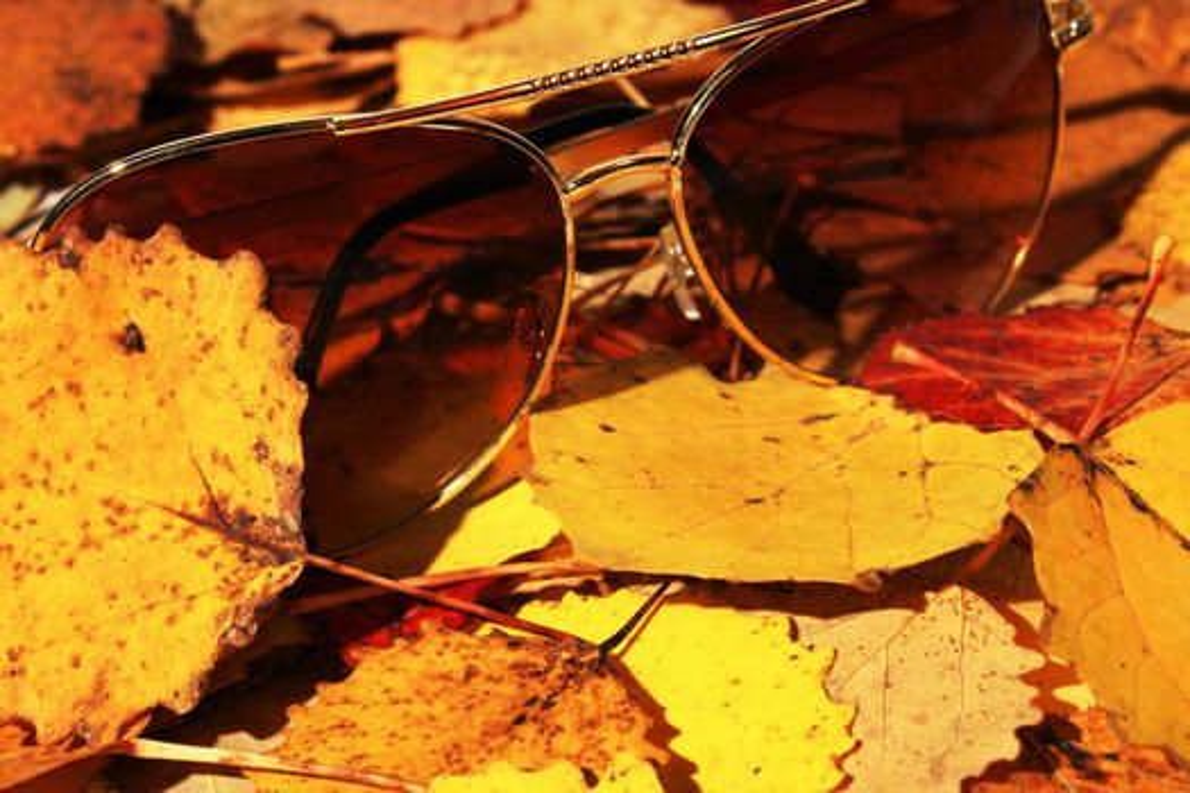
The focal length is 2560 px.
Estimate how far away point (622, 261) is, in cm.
34.1
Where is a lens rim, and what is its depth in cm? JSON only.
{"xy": [329, 125], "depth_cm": 28.2}
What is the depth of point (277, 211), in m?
0.282
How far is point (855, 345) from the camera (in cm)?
32.3
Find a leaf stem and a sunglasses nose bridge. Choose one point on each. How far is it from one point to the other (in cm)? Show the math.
Leaf stem: pixel (447, 581), depth ~ 27.2 cm
Sunglasses nose bridge: pixel (615, 173), depth ~ 30.0 cm
Difference across the image ~ 4.9 cm
Depth difference = 30.0 - 27.2 = 2.8 cm
Straight-line distance = sqrt(difference across the image**2 + depth difference**2) = sqrt(4.9**2 + 2.8**2) = 5.6 cm
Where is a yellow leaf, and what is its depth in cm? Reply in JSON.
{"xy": [765, 474], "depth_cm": 27.2}
